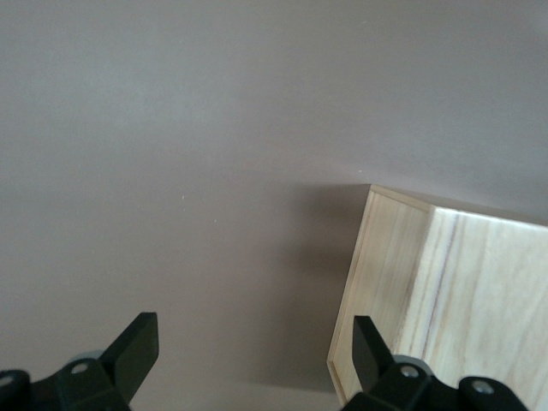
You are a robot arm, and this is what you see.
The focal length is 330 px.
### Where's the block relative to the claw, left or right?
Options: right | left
right

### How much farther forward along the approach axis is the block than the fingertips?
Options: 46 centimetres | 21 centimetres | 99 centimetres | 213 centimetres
21 centimetres

